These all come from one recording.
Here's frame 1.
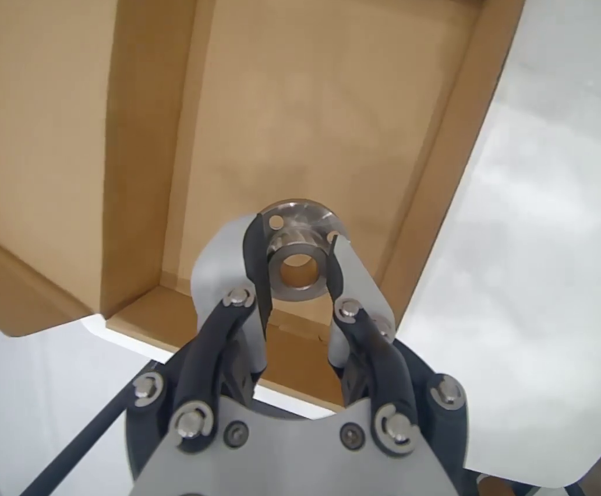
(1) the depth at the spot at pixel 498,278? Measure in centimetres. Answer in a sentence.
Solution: The spot at pixel 498,278 sits 22.7 centimetres from the camera.
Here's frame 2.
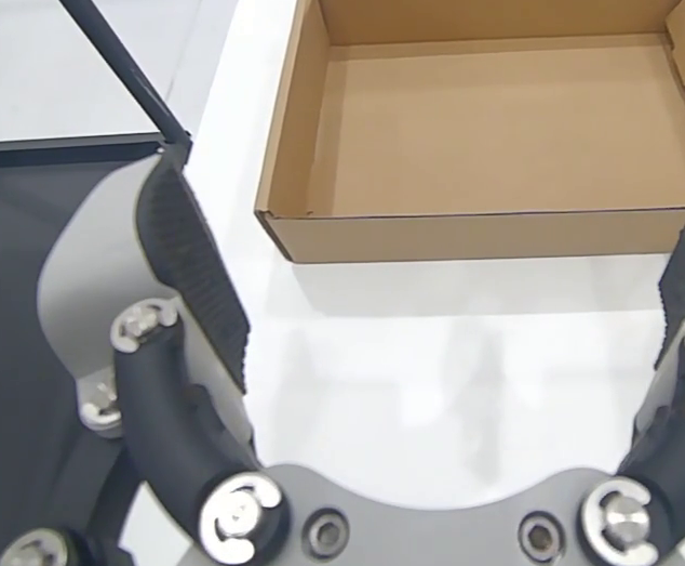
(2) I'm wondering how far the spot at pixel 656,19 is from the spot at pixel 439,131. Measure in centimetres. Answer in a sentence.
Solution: A string stretched from the spot at pixel 439,131 to the spot at pixel 656,19 would measure 20.5 centimetres.
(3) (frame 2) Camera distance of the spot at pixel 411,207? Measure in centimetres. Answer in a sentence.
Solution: The spot at pixel 411,207 has a depth from the camera of 34.1 centimetres.
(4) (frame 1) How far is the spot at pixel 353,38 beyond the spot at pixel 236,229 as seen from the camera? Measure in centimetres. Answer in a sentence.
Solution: The depth gap between the spot at pixel 236,229 and the farther spot at pixel 353,38 is 7.7 centimetres.
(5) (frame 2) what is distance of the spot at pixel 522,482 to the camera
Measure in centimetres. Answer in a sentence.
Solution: The image puts the spot at pixel 522,482 at a depth of 27.7 centimetres.
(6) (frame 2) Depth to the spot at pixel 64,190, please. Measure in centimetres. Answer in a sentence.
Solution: The range from the camera to the spot at pixel 64,190 is 65.1 centimetres.
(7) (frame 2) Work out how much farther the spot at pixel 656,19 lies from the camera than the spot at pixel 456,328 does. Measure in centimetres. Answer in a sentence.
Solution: Compared with the spot at pixel 456,328, the spot at pixel 656,19 is farther from the lens by 4.7 centimetres.
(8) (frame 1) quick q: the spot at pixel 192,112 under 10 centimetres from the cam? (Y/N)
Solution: N
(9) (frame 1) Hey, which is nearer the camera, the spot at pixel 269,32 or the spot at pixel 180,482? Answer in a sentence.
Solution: Comparing the spot at pixel 269,32 with the spot at pixel 180,482, the nearer to the camera is the spot at pixel 180,482.
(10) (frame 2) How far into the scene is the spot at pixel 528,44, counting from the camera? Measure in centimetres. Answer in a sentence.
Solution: The spot at pixel 528,44 sits 38.0 centimetres from the camera.
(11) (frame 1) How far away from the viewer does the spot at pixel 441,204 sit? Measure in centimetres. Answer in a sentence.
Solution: Looking through the camera, the spot at pixel 441,204 is about 16.7 centimetres away.
